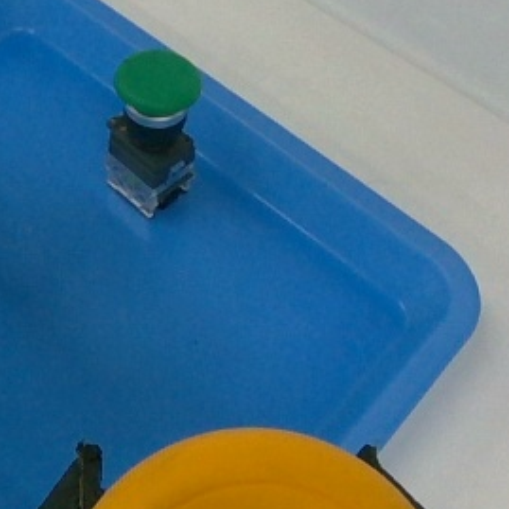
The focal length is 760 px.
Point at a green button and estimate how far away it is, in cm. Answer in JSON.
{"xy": [157, 84], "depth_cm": 32.5}
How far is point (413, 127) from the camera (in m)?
0.436
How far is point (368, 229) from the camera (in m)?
0.362
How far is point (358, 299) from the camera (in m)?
0.367
